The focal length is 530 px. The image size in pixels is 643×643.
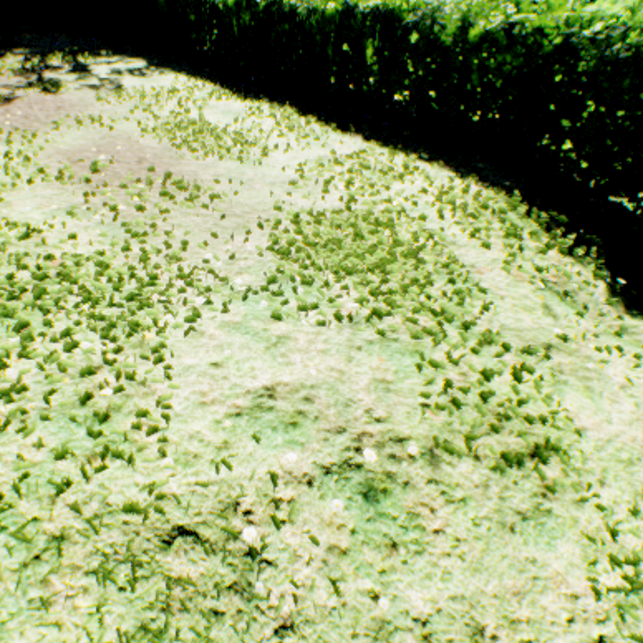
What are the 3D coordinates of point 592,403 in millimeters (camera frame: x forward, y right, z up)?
(5101, 2352, -711)

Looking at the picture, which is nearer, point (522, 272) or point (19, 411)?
point (19, 411)

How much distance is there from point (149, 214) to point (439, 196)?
392 centimetres

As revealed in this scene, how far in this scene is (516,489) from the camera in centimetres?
418

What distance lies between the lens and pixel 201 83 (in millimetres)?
12876

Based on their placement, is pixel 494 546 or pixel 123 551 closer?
pixel 123 551

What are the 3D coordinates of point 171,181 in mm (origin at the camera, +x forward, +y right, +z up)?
(6954, -2066, 1921)

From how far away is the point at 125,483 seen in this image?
3.14 m

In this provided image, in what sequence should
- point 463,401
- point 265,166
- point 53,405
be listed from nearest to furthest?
point 53,405 → point 463,401 → point 265,166

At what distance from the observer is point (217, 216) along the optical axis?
629 cm

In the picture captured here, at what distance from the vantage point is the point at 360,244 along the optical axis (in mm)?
5887

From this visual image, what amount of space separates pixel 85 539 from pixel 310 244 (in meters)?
3.79

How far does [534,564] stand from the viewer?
3.89 metres

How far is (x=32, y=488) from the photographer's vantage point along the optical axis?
9.71ft

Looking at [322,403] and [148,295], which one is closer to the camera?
[322,403]

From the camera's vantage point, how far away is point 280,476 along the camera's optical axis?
3.47 metres

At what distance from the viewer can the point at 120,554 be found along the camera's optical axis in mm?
2836

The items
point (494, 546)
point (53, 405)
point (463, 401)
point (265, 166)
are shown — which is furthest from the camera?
point (265, 166)

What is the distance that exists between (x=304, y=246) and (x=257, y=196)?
1.50 m

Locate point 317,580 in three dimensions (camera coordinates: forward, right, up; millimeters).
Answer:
(3219, -47, -1529)

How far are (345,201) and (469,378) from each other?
3.43 m

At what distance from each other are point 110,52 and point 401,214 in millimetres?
14333

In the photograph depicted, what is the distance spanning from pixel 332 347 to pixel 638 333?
395 cm
